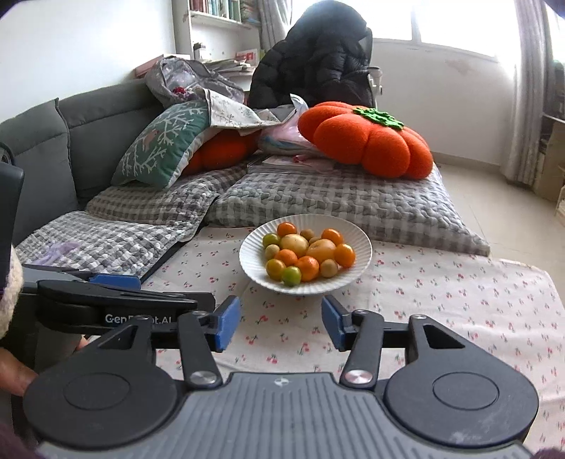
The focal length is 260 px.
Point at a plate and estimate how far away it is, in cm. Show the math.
Position in the image: (251, 252)
Edge pixels: (239, 254), (371, 254)
Apparent span = 371 - 239 = 132 px
True span: about 20.8 cm
Distance = focal length * true span / apparent span = 260 * 20.8 / 132 = 41.0 cm
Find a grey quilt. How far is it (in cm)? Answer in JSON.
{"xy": [415, 212], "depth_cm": 45.5}
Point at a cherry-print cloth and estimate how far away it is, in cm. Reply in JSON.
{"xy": [491, 289], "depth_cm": 33.5}
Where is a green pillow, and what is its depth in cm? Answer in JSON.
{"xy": [159, 153], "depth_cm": 59.6}
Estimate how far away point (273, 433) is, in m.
0.040
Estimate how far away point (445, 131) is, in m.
1.851
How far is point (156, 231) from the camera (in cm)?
50.0
